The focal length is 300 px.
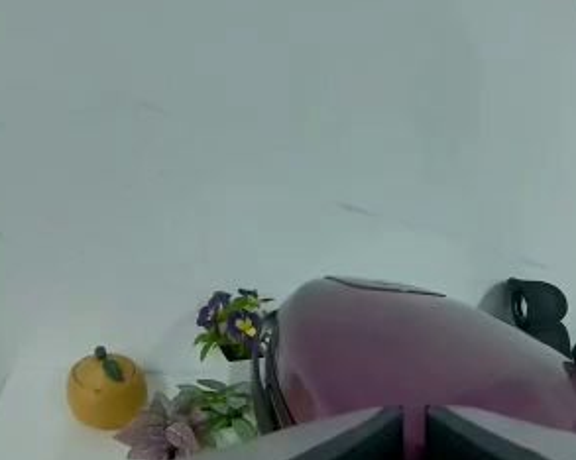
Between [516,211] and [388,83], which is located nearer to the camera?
[388,83]

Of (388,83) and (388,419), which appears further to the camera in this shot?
(388,83)

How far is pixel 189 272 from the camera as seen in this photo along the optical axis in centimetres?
45.2

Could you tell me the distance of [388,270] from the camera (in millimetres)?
576

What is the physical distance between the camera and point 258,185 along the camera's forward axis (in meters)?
0.466

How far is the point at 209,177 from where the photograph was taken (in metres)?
0.441

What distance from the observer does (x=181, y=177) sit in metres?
0.429

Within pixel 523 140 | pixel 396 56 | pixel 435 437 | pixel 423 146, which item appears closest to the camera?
pixel 435 437

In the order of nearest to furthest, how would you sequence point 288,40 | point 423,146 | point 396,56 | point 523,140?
point 288,40, point 396,56, point 423,146, point 523,140

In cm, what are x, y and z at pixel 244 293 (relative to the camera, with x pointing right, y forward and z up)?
(-6.8, 47.0, -9.6)

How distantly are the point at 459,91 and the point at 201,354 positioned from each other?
70.6 centimetres

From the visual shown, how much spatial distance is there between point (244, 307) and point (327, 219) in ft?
0.644

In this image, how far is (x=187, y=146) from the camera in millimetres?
424

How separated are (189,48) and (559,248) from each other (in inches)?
54.16

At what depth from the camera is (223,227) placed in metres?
0.459

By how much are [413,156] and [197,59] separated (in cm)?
40.6

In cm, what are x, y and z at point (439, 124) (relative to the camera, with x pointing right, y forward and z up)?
(30.0, 55.6, 23.3)

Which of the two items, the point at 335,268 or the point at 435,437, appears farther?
the point at 335,268

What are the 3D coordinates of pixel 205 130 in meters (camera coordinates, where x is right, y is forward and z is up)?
(-0.117, 0.428, 0.134)

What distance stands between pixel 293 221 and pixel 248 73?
229 millimetres

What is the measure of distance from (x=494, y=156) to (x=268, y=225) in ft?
1.962

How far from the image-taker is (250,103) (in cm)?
43.9

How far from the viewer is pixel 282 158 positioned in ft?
1.542
